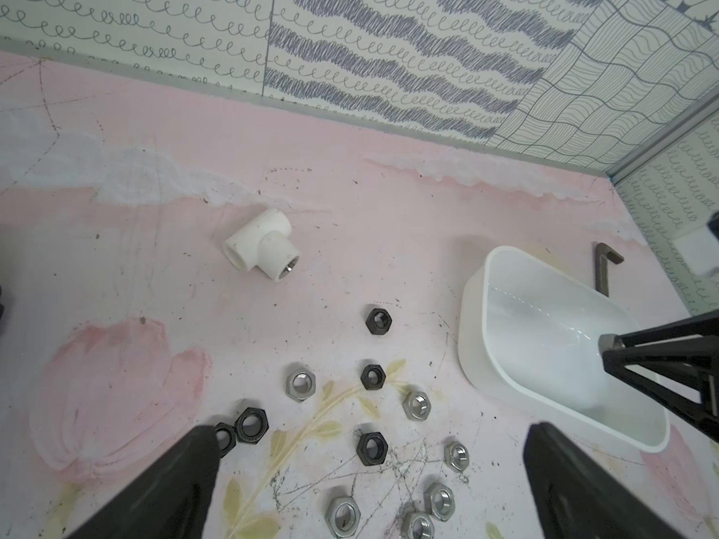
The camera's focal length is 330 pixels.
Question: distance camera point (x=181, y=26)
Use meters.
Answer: 0.380 meters

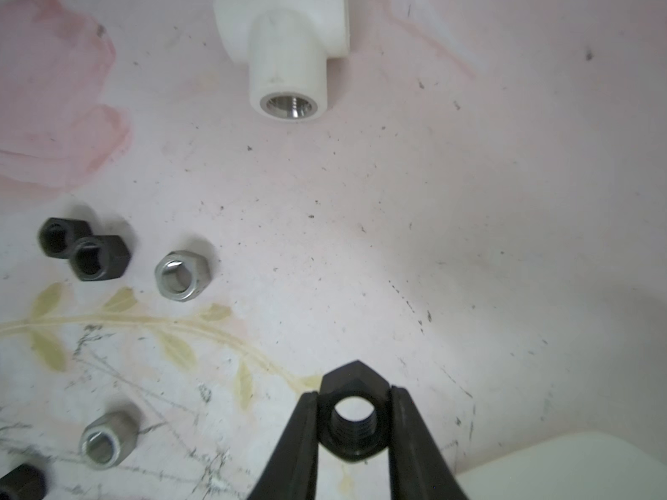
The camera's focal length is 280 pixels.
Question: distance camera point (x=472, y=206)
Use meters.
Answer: 0.159 meters

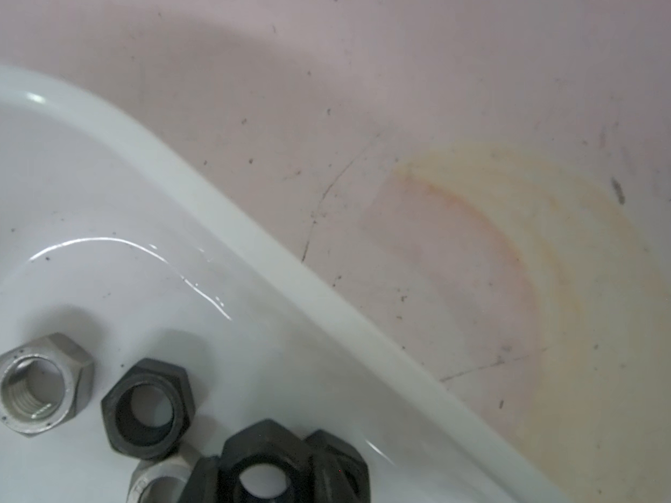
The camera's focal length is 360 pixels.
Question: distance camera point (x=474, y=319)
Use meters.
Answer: 0.137 meters

